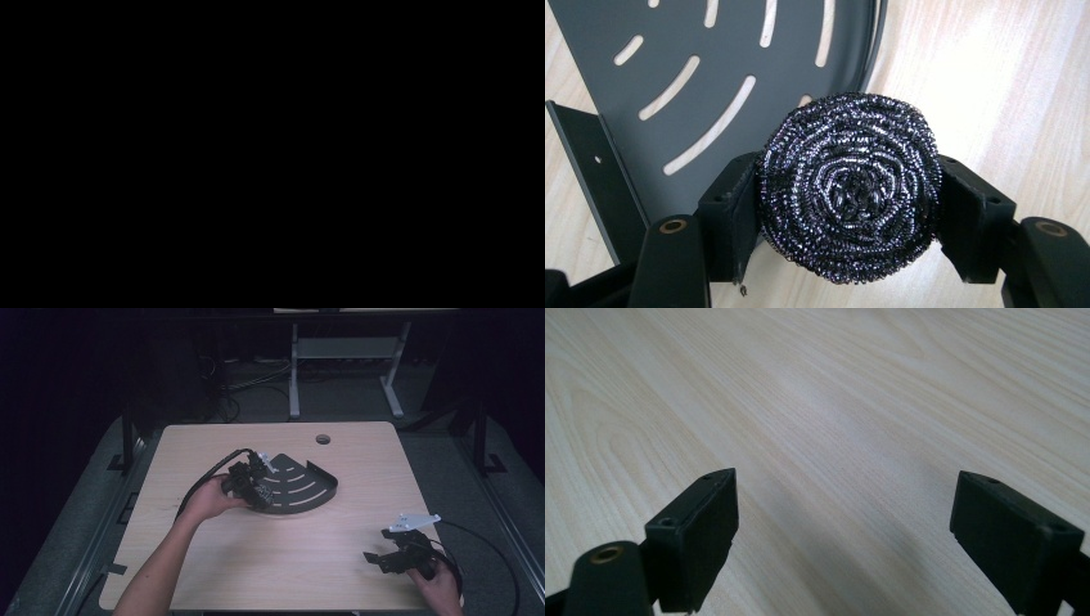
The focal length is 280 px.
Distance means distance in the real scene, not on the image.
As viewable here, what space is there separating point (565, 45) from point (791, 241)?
0.218 meters

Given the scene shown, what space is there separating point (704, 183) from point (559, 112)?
0.085m

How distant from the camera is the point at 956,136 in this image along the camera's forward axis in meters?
0.191

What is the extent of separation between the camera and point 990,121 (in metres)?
0.192

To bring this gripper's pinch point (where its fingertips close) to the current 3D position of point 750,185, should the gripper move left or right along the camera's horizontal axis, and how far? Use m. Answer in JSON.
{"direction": "left", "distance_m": 0.030}

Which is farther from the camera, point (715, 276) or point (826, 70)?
point (826, 70)

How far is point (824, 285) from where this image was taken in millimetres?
184

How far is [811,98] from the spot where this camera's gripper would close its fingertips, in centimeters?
9.0

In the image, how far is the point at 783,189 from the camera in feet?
0.274

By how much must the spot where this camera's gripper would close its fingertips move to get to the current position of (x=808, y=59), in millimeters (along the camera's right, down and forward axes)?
(-15, -72, 77)

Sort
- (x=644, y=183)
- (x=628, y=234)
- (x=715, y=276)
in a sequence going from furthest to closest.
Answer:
(x=644, y=183) → (x=628, y=234) → (x=715, y=276)

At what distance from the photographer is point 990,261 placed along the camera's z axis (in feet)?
0.237

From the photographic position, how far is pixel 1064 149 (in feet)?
0.634

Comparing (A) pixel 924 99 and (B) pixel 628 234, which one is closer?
(B) pixel 628 234

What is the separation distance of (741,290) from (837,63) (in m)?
0.164

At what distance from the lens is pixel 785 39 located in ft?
0.627

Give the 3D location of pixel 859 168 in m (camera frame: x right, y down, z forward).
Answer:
(0.012, 0.004, 0.081)

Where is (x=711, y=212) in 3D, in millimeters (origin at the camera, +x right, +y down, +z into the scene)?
(-26, 14, 68)

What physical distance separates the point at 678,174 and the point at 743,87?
7.2 cm

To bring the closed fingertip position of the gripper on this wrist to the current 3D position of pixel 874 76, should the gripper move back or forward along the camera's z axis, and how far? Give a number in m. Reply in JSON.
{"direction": "forward", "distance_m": 0.078}

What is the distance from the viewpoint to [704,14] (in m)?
0.191

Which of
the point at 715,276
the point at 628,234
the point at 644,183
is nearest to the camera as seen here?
the point at 715,276

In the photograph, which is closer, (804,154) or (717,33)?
(804,154)

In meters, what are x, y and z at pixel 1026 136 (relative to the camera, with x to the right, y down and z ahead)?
(0.145, -0.012, 0.193)

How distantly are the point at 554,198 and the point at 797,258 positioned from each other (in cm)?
19.5

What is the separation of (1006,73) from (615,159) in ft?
0.895

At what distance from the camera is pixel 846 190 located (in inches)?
3.21
